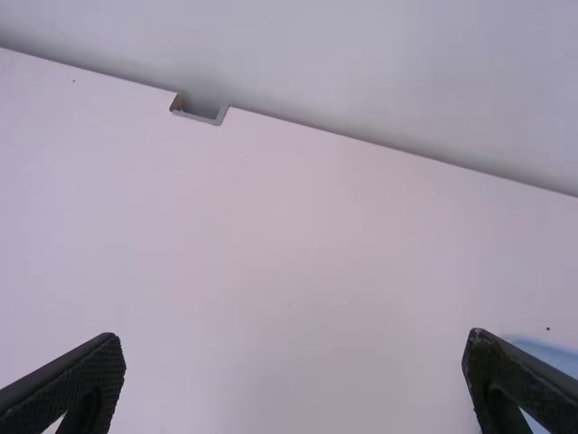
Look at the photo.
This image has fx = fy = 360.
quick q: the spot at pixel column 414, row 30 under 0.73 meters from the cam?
Yes
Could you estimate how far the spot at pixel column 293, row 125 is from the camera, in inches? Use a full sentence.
Along the camera's viewing axis, the spot at pixel column 293, row 125 is 16.5 inches out.
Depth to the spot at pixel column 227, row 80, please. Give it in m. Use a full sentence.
The distance from the camera to the spot at pixel column 227, row 80 is 0.422 meters.
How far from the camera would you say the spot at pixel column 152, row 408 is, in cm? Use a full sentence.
The depth of the spot at pixel column 152, row 408 is 28.9 centimeters.
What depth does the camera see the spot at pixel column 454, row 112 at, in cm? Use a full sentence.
The camera sees the spot at pixel column 454, row 112 at a depth of 37.5 centimeters.
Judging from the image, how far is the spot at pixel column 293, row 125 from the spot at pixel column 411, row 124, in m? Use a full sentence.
The distance from the spot at pixel column 293, row 125 to the spot at pixel column 411, row 124 is 0.135 meters.
